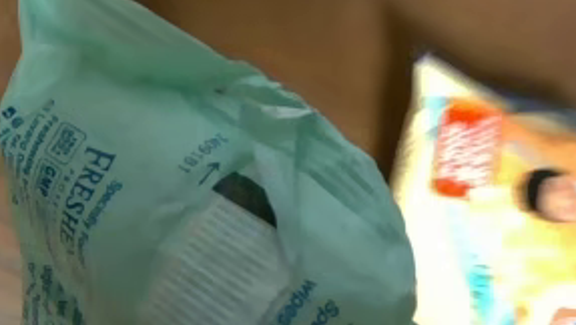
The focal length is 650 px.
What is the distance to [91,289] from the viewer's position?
78mm

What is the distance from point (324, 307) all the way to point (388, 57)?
193mm

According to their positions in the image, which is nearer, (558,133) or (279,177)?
(279,177)

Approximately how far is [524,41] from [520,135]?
0.075 meters

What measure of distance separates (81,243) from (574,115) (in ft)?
0.831

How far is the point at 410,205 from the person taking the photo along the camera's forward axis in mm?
222

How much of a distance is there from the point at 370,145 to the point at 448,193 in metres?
0.045

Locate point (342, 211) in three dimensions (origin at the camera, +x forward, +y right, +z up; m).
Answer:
(0.079, 0.006, -0.006)

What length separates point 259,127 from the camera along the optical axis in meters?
0.082

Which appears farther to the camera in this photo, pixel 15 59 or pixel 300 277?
pixel 15 59

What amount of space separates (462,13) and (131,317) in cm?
22.4

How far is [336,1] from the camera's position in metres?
0.248

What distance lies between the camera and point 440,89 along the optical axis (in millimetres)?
215

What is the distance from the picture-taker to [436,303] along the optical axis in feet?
0.738

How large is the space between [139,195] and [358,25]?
188 millimetres

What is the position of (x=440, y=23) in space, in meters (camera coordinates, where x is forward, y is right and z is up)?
(0.265, 0.056, 0.053)

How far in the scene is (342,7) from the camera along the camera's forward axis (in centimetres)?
24.9

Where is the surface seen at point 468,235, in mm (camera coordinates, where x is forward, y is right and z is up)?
(216, 54, -22)

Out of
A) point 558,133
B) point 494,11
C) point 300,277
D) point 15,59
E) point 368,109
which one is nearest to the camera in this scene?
point 300,277

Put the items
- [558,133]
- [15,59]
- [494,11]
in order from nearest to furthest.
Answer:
[15,59]
[558,133]
[494,11]

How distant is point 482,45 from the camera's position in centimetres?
27.2

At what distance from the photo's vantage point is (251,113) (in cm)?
8.3

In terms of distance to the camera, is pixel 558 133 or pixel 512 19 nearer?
pixel 558 133
